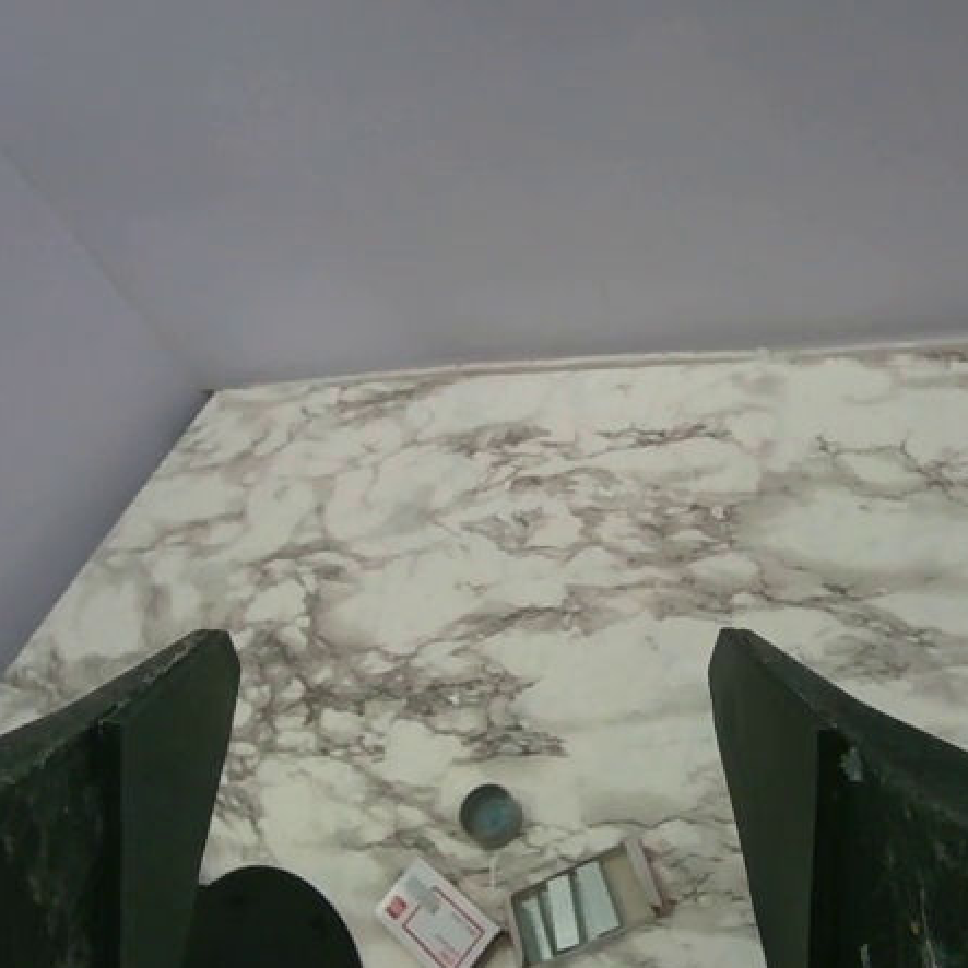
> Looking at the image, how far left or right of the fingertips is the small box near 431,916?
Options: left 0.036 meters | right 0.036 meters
left 0.036 meters
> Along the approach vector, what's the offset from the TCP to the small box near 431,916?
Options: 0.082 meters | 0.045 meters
0.082 meters
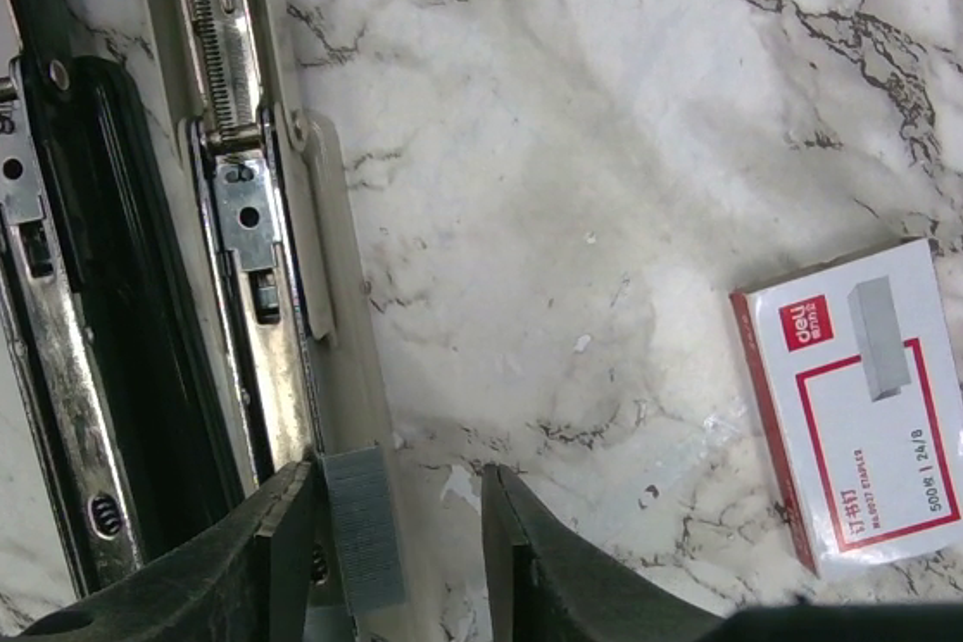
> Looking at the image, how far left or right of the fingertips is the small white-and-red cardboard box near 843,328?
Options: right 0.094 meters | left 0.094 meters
right 0.094 meters
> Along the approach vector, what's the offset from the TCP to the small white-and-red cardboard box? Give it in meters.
0.030 meters.
